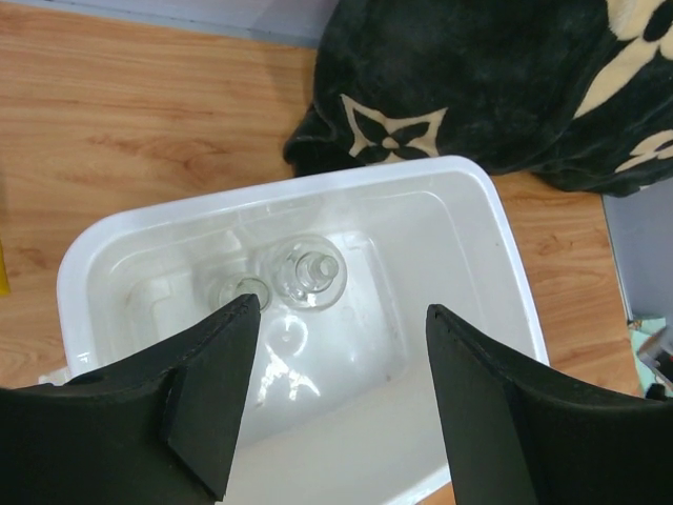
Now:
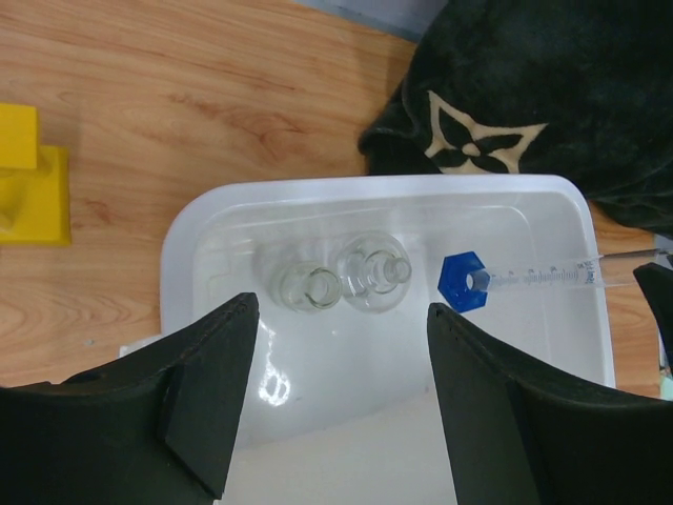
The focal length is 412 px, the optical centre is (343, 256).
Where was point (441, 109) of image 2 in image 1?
[354, 110]
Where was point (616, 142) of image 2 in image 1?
[515, 115]
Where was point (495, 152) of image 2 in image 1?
[412, 141]
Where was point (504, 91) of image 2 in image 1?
[401, 84]
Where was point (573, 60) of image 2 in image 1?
[451, 46]
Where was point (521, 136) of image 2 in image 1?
[428, 123]
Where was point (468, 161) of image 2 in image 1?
[391, 154]
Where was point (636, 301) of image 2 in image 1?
[593, 261]
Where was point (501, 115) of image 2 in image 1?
[405, 106]
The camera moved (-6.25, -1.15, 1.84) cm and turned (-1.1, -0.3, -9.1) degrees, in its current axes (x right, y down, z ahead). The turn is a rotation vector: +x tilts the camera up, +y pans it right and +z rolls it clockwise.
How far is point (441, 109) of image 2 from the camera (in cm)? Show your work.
Same point in image 1: (354, 110)
Lens distortion: small
With the camera's turn undone = (354, 110) rotated by (1.1, 0.3, 9.1) degrees = (380, 105)
Disparity in x = 380 − 441 = -61 px
Pixels from centre = 380 − 343 = 37 px
Depth = (focal length × move right − pixels from centre × move ahead) ÷ disparity = (412 × (-6.25) − 37 × 1.84) ÷ (-61) = (-2575 − 68.08) ÷ (-61) = -2643.08 ÷ (-61) = 43.3 cm
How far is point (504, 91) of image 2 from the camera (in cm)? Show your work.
Same point in image 1: (401, 84)
Lens distortion: small
With the camera's turn undone = (401, 84) rotated by (1.1, 0.3, 9.1) degrees = (431, 86)
Disparity in x = 431 − 504 = -73 px
Pixels from centre = 431 − 343 = 88 px
Depth = (focal length × move right − pixels from centre × move ahead) ÷ disparity = (412 × (-6.25) − 88 × 1.84) ÷ (-73) = (-2575 − 161.92) ÷ (-73) = -2736.92 ÷ (-73) = 37.5 cm
